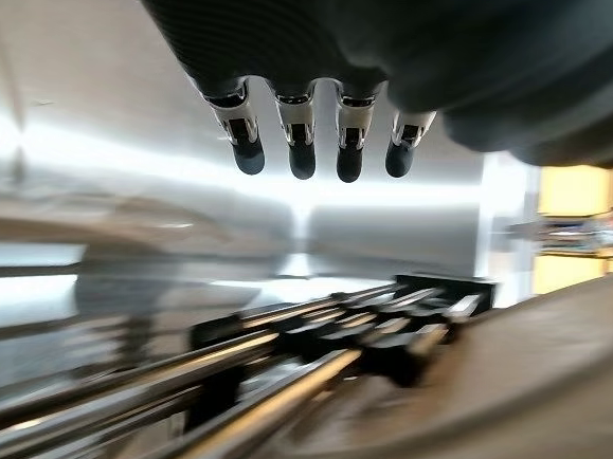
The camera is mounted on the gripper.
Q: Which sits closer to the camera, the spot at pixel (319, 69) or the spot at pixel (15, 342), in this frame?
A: spot at pixel (319, 69)
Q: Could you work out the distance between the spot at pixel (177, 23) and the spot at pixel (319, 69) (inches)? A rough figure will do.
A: 1
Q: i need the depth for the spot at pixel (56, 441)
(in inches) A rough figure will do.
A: 3
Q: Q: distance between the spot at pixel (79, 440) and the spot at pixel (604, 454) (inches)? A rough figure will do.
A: 5
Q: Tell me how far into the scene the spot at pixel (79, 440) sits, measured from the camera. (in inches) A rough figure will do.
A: 3
